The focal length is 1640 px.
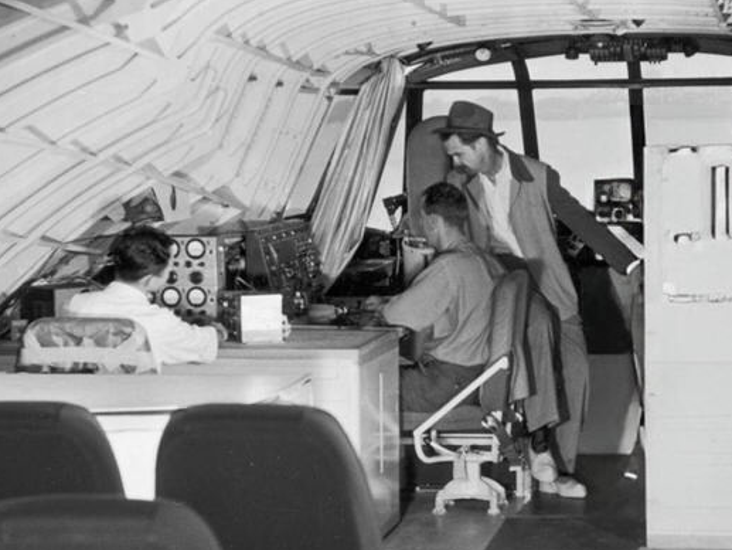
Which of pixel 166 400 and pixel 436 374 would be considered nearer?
pixel 166 400

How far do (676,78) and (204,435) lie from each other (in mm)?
6093

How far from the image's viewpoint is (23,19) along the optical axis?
484 cm

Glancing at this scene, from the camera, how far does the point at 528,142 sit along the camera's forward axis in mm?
9115

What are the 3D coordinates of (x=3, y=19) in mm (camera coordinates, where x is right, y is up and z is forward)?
(-1056, 746, 4794)

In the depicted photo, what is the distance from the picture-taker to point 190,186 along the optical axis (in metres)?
7.30

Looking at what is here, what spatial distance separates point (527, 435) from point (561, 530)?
86 centimetres

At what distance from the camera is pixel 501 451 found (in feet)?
24.5

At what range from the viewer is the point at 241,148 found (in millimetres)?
7489

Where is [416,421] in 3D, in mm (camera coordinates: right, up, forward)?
(234, -663, 7524)

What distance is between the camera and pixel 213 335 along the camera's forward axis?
590cm

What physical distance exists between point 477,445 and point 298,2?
2.24m

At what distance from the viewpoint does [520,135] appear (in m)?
9.12

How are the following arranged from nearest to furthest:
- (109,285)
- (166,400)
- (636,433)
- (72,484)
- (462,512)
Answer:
(72,484), (166,400), (109,285), (462,512), (636,433)

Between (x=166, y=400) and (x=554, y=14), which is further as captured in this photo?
(x=554, y=14)

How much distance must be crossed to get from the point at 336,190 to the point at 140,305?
315 centimetres

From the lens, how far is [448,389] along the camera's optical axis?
7.39 metres

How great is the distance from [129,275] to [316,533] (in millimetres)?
2481

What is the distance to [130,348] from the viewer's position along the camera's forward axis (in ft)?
17.7

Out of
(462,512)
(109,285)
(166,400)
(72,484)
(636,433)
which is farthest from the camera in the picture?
(636,433)

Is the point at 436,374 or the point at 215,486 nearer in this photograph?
the point at 215,486

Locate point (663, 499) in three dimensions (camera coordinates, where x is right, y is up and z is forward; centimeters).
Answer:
(117, -88, 648)

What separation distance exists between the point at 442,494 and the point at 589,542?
817 mm
